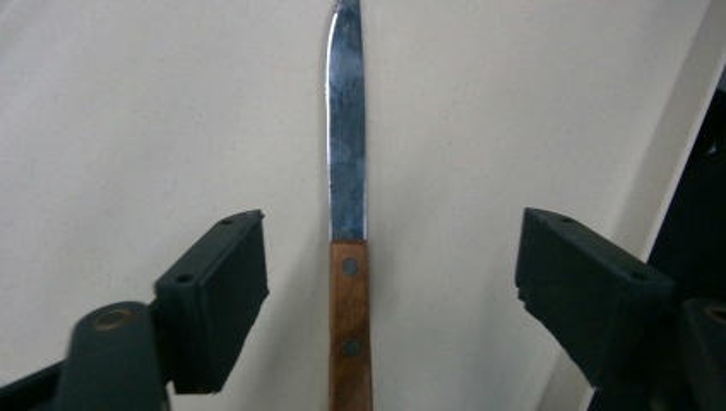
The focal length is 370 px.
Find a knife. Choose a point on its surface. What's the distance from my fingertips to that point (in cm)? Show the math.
Where the fingertips would meet: at (396, 226), depth ≈ 11.2 cm
Knife: at (351, 391), depth ≈ 12.8 cm
Ahead = object depth − fingertip depth = 12.8 − 11.2 = 1.6 cm
Right of the fingertips ≈ -1.4 cm
Down from the fingertips ≈ 5.8 cm
Total distance = √(ahead² + right² + down²) = √(1.6² + (-1.4)² + 5.8²) = 6.2 cm
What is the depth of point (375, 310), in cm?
13.6
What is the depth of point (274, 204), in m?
0.137
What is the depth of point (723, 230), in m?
0.158
